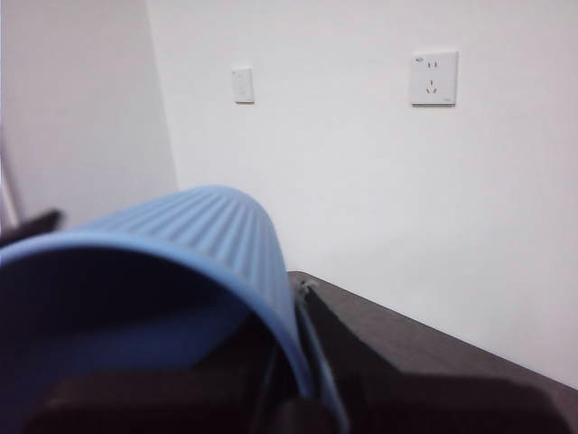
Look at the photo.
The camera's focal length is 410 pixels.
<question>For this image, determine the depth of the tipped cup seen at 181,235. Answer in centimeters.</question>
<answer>9.6</answer>
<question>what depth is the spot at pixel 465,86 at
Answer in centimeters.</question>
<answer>67.6</answer>
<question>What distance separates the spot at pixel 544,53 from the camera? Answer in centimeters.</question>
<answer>58.7</answer>
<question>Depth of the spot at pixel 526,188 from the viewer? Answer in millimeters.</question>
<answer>660</answer>
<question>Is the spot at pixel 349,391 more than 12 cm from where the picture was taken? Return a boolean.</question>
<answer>false</answer>
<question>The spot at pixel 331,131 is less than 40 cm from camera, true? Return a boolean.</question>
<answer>false</answer>
